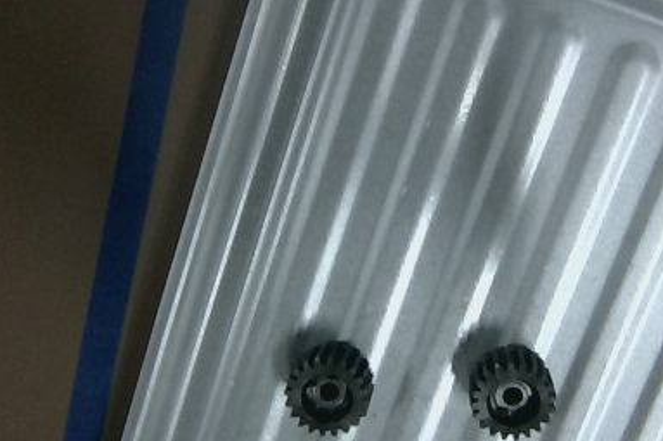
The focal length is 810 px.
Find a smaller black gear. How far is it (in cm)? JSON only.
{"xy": [329, 388], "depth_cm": 20.9}
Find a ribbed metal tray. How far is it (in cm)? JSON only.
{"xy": [528, 111], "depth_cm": 19.9}
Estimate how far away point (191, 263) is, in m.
0.207
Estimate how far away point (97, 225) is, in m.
0.207
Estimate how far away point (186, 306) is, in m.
0.210
